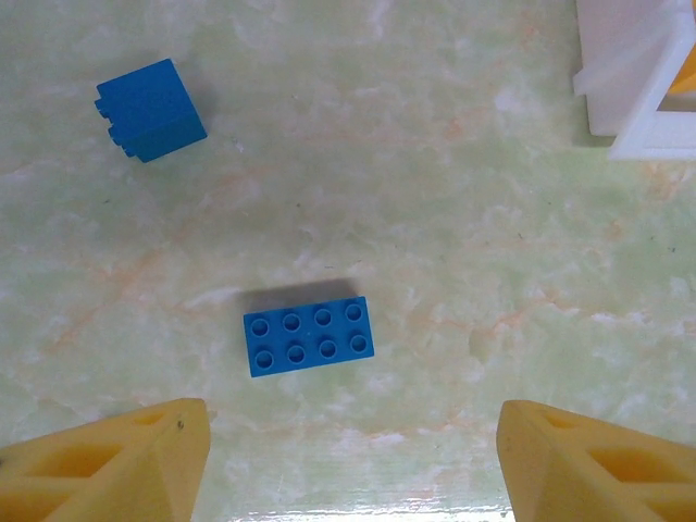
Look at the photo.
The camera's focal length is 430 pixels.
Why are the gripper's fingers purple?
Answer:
They are yellow, not purple.
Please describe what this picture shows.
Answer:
Two blue toy bricks lie on a pale green, marbled surface between two yellow gripper fingers, with part of a white object containing something orange-yellow at the upper right.
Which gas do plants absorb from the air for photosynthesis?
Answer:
Carbon dioxide.
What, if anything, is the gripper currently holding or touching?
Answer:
The gripper is not holding anything.
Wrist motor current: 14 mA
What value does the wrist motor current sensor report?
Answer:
The wrist motor current is 14 mA.
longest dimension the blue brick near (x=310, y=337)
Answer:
roughly 0.064 m
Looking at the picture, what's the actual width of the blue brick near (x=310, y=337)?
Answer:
roughly 0.031 m
